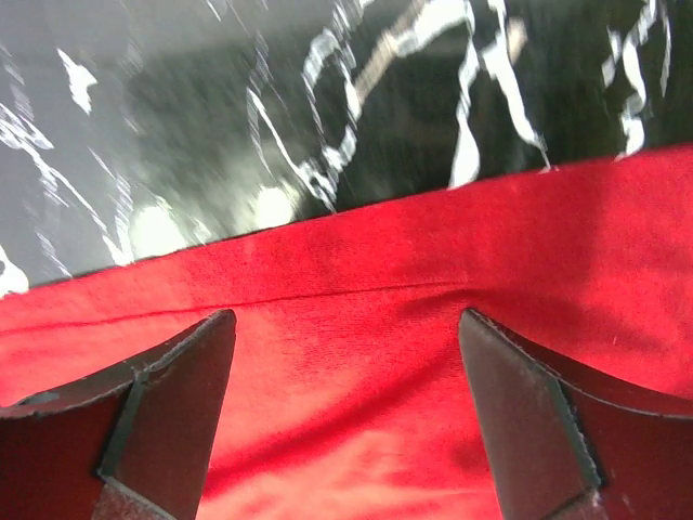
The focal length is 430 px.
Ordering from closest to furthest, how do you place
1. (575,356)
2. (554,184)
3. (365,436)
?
(554,184), (575,356), (365,436)

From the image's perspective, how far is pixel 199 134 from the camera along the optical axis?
0.143 m

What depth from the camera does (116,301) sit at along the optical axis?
0.574ft

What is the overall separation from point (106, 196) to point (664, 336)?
203mm

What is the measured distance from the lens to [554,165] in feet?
0.419

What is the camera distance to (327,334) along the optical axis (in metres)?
0.162

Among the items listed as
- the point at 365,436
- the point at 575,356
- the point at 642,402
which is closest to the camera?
the point at 642,402

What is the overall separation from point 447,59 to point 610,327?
0.103 meters

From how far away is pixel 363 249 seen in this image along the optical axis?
149 mm

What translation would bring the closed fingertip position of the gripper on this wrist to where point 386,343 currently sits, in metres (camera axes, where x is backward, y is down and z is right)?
(-0.010, 0.010, 0.015)

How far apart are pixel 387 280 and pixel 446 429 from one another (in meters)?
0.069

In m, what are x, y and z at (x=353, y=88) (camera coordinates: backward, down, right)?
(-0.129, -0.054, 0.001)

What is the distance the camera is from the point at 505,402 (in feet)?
0.350

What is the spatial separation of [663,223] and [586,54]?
55 mm

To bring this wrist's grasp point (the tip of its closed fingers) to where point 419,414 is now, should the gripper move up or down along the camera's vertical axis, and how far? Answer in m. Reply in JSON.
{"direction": "down", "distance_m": 0.041}

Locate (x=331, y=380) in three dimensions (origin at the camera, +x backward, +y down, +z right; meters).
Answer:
(-0.172, 0.047, -0.008)

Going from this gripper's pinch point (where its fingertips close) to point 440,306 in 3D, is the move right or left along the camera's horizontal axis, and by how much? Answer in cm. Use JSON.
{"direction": "right", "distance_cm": 3.4}

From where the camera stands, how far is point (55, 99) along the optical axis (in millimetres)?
146

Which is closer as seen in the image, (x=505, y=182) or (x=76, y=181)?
(x=505, y=182)

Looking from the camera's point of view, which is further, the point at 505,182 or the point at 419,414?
the point at 419,414

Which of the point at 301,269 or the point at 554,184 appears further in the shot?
the point at 301,269

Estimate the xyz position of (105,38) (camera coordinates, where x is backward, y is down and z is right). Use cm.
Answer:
(-13.6, -7.3, -8.0)

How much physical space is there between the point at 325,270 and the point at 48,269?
11.9cm

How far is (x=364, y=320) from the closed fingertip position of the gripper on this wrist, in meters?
0.011

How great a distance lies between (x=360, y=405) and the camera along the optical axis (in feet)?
0.568

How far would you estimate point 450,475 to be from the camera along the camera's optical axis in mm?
179

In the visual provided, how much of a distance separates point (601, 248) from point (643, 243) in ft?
0.039
